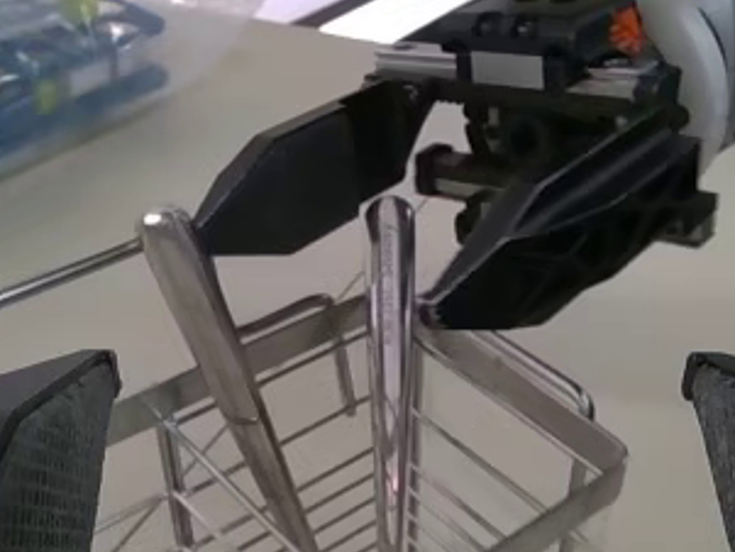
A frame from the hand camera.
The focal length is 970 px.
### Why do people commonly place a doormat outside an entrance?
A doormat allows people to wipe dirt and moisture from their shoes before entering.

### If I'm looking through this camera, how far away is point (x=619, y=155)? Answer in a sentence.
I'd estimate 7.9 inches.

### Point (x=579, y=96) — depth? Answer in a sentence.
The depth is 8.3 inches.

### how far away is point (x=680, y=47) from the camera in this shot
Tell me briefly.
9.0 inches or so.

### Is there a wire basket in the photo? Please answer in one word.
Yes

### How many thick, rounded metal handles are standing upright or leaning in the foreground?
There are two thick, rounded metal handles.

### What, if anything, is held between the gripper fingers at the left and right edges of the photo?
Nothing is visibly held between those two fingers.

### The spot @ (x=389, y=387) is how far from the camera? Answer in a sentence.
The camera is 9.2 inches from the spot @ (x=389, y=387).

